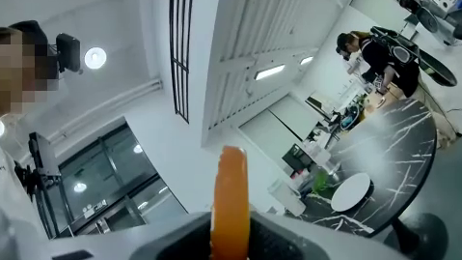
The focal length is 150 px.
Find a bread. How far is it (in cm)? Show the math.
Pixel: (231, 194)
Edge pixels: (211, 214), (249, 214)
Apparent span = 249 - 211 = 38 px
True span ≈ 2.2 cm
Distance from the camera = focal length * true span / apparent span = 150 * 2.2 / 38 = 8.7 cm
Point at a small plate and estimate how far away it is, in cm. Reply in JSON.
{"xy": [351, 192], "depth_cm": 37.1}
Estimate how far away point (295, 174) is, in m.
3.621
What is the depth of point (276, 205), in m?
3.226
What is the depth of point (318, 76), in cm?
517.7
